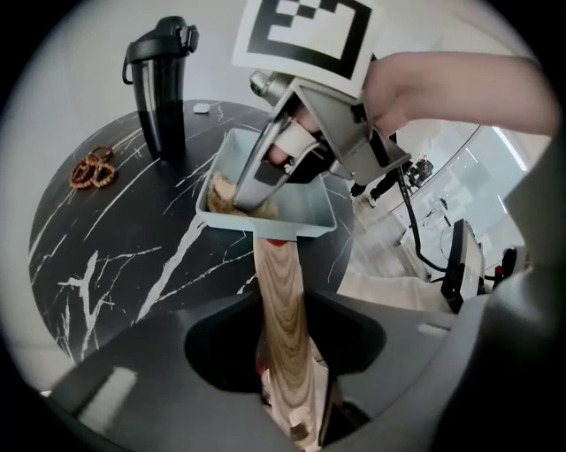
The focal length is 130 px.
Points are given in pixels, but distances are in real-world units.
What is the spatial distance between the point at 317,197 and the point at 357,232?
63.13 inches

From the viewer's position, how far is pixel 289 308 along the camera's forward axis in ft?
0.280

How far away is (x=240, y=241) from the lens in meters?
0.148

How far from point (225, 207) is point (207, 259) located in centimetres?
6.0

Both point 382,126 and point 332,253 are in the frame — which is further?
point 332,253

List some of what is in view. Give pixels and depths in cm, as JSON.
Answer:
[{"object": "pan", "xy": [309, 209], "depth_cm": 20.6}]

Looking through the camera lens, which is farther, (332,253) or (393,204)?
(393,204)

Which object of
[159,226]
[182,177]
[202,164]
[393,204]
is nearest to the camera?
[159,226]

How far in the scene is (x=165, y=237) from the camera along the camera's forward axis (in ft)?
0.391

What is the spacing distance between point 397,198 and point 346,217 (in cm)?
362.4

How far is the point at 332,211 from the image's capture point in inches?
6.72

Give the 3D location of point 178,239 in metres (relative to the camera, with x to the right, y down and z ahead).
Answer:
(-0.115, 0.016, 0.124)

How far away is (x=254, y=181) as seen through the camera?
0.342ft

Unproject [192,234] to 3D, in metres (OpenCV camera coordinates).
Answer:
(-0.101, 0.010, 0.132)

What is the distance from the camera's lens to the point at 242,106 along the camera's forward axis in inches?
16.19

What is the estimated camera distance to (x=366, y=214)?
5.938 ft

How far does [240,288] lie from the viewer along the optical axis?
0.402 ft

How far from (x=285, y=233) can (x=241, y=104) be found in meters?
0.608
